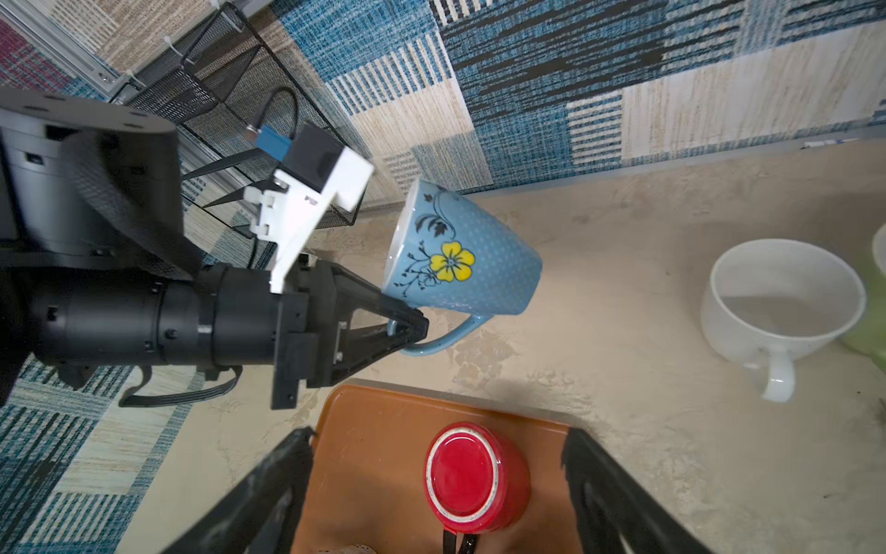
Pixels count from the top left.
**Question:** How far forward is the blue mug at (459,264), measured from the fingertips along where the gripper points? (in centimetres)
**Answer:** 11.7 cm

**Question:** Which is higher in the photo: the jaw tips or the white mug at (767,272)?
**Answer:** the white mug at (767,272)

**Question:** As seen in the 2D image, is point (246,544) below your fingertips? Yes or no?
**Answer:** yes

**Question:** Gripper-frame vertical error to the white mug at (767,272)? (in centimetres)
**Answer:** 4.1 cm down

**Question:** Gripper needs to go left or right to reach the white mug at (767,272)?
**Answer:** right

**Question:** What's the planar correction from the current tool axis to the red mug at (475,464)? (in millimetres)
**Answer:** 37 mm right, then 184 mm down

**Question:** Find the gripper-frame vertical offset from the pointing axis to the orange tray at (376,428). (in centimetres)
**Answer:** 28.9 cm down

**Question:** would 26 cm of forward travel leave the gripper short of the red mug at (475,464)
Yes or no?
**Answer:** no

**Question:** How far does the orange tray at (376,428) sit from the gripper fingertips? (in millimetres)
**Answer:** 381 mm

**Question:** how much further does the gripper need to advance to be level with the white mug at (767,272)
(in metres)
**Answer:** 0.192 m

